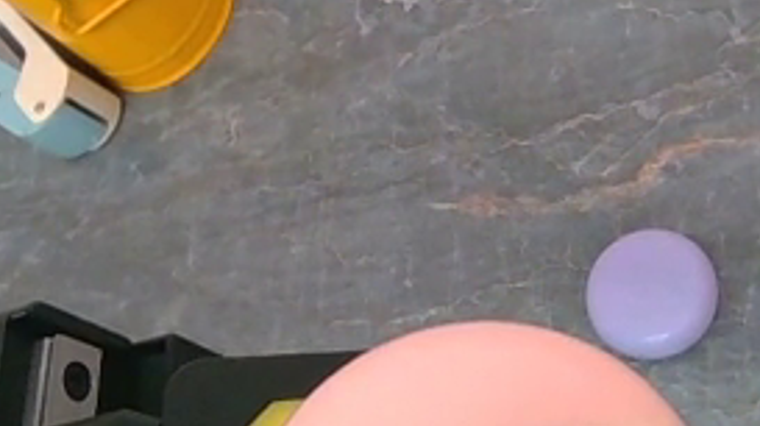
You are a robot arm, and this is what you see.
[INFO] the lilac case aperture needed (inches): 2
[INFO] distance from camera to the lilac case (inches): 16
